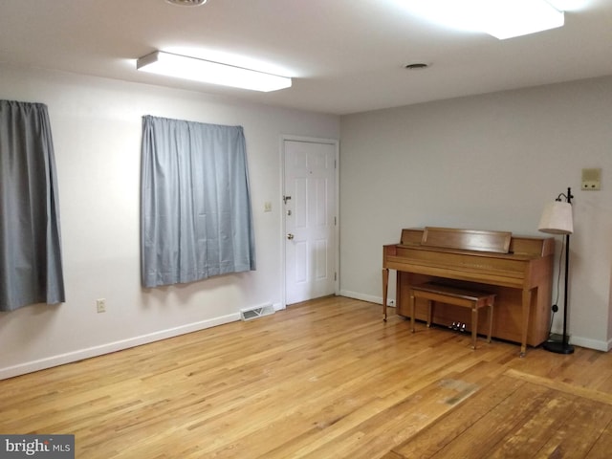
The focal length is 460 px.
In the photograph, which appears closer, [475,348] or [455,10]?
[455,10]

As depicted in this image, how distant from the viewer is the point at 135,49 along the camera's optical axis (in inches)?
118

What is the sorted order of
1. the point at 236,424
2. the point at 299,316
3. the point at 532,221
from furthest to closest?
the point at 299,316, the point at 532,221, the point at 236,424

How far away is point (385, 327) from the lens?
15.1 ft

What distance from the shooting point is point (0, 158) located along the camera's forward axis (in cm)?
327

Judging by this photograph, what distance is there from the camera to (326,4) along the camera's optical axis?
2242mm

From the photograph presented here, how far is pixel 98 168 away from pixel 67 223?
1.67 feet

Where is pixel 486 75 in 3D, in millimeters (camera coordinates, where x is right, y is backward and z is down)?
(1432, -3678, -1227)

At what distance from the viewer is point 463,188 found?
468cm

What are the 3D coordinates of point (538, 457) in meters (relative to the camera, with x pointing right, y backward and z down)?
(0.73, -1.45, 0.71)

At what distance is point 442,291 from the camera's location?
427 centimetres

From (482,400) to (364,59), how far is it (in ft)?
7.63

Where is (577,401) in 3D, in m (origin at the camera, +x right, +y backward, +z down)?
(1.06, -1.82, 0.67)

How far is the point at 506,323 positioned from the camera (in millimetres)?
4152

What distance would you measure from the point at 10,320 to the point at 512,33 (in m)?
3.88

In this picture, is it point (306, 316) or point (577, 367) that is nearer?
point (577, 367)

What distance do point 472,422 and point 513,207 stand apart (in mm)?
3076

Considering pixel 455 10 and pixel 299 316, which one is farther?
pixel 299 316

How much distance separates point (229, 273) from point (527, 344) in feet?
9.37

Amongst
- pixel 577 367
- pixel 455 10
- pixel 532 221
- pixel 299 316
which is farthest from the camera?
pixel 299 316

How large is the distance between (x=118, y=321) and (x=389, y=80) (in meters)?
3.09

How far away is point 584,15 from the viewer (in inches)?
95.3

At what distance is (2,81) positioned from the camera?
3311mm
